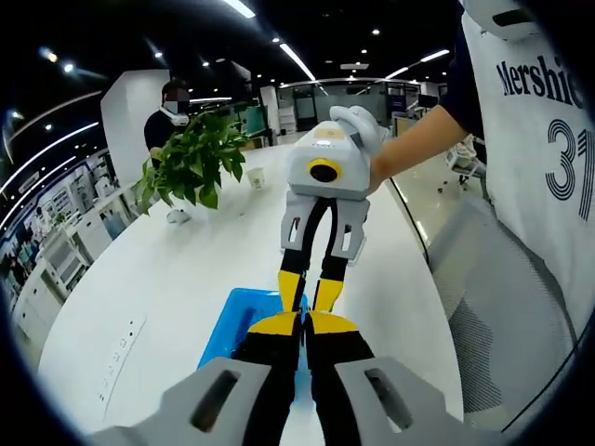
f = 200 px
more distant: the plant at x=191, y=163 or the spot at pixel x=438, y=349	plant at x=191, y=163
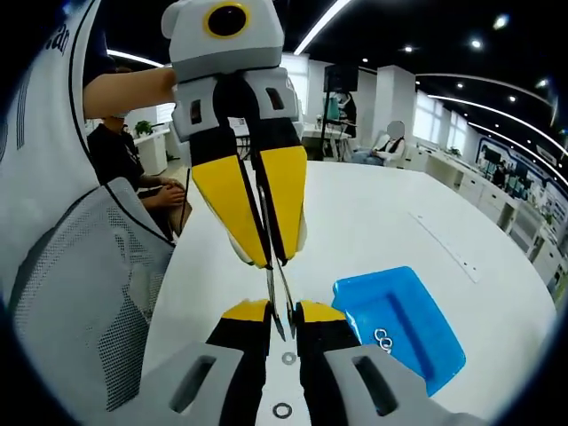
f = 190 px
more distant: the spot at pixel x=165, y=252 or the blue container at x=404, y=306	spot at pixel x=165, y=252
